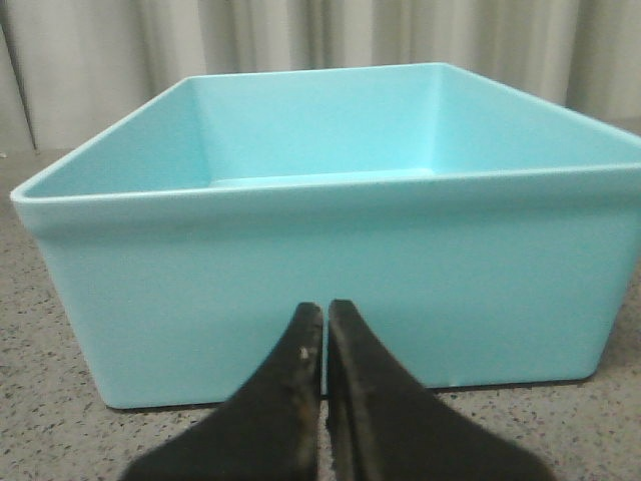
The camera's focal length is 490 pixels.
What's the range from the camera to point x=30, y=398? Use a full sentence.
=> The depth of point x=30, y=398 is 230 mm.
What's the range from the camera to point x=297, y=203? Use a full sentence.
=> The depth of point x=297, y=203 is 173 mm.
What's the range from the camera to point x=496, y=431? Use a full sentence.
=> The depth of point x=496, y=431 is 202 mm.
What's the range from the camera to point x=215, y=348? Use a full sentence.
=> The depth of point x=215, y=348 is 202 mm.
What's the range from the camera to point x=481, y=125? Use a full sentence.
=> The depth of point x=481, y=125 is 358 mm.
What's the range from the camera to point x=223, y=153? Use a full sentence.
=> The depth of point x=223, y=153 is 475 mm.
